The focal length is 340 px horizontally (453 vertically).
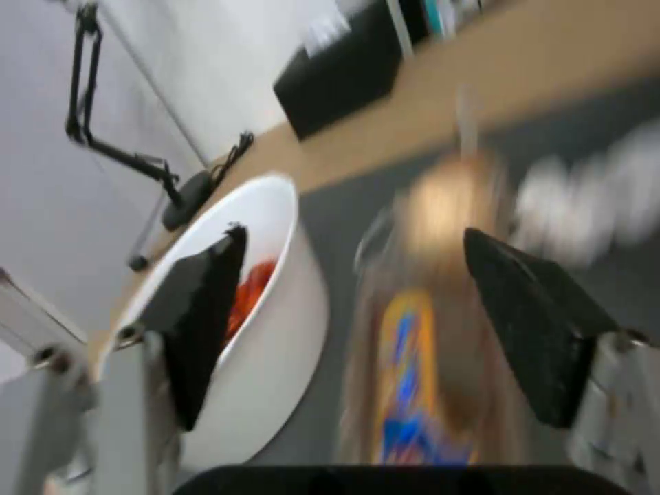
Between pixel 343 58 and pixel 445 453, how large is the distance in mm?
495

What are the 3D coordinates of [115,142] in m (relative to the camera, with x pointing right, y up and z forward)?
(-0.623, 0.226, 0.959)

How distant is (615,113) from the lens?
0.286 metres

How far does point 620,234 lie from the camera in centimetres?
22.3

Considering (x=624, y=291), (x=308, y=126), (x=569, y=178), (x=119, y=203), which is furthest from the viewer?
(x=119, y=203)

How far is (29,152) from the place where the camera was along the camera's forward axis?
0.811 m

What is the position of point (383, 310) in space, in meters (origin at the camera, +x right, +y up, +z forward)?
(0.044, -0.040, 0.283)

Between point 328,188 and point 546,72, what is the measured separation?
284mm

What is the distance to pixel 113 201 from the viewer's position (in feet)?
3.139

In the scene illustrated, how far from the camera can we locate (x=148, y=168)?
0.786 m

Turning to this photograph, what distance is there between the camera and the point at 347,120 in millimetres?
616

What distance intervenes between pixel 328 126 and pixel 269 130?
9.85 inches

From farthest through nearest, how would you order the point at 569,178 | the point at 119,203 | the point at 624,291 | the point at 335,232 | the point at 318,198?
1. the point at 119,203
2. the point at 318,198
3. the point at 335,232
4. the point at 569,178
5. the point at 624,291

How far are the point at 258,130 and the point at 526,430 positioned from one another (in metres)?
0.817

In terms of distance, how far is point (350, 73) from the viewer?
57.7 cm

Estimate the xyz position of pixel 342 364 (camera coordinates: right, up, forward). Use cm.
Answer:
(1.0, -7.5, 28.6)

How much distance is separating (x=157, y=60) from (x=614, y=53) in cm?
93.6

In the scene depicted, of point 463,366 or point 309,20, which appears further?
point 309,20

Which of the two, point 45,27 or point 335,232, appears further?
point 45,27

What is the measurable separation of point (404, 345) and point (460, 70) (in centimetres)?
37.7

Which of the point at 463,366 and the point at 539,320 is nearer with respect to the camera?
the point at 539,320

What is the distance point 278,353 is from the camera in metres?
0.252

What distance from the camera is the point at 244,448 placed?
26.0 centimetres
